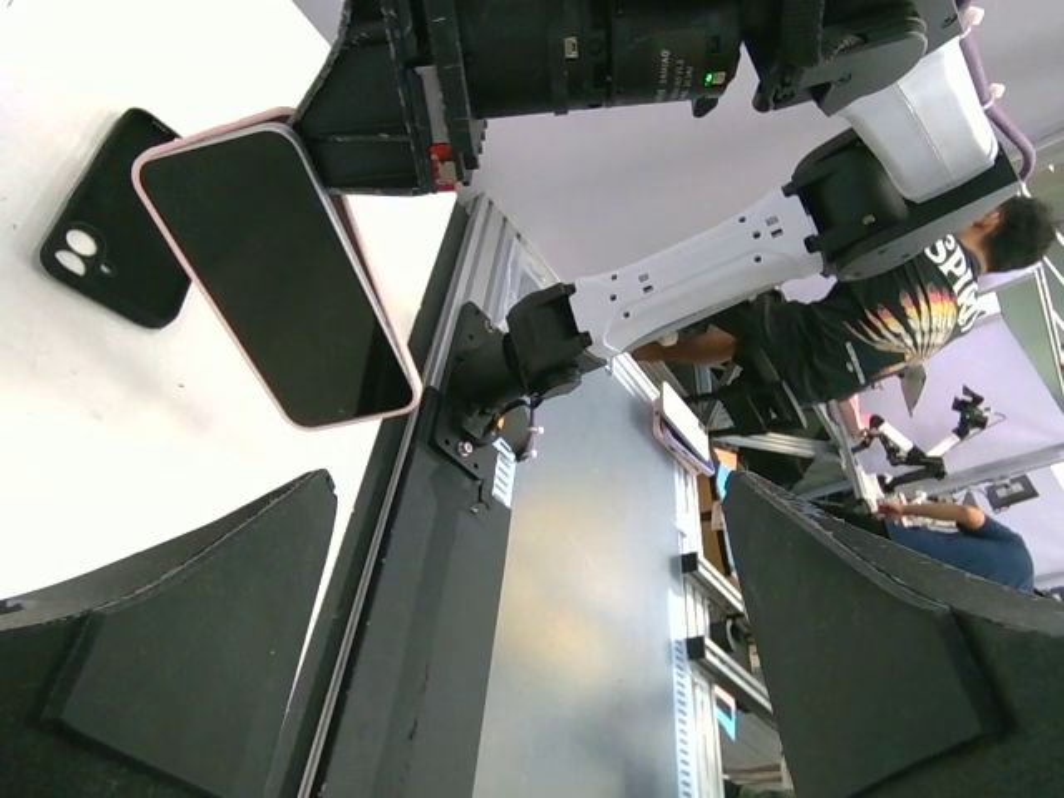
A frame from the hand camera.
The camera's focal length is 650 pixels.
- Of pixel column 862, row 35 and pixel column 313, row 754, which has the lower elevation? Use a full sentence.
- Of pixel column 862, row 35 and pixel column 313, row 754, pixel column 313, row 754 is lower.
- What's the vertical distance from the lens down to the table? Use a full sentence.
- The lens's height over the table is 14.2in.
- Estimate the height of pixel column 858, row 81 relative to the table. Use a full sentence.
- Pixel column 858, row 81 is 15.2in above the table.
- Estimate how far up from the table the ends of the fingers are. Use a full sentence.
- The tool tip's height over the table is 11.1in.
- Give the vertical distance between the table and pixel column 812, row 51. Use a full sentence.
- Pixel column 812, row 51 is 14.7in above the table.
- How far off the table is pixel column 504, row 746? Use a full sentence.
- Relative to the table, the height of pixel column 504, row 746 is 0.0in.
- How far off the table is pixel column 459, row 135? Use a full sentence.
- Pixel column 459, row 135 is 9.9in above the table.
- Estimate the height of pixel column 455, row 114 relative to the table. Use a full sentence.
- Measured up from the table, pixel column 455, row 114 is at 10.0in.
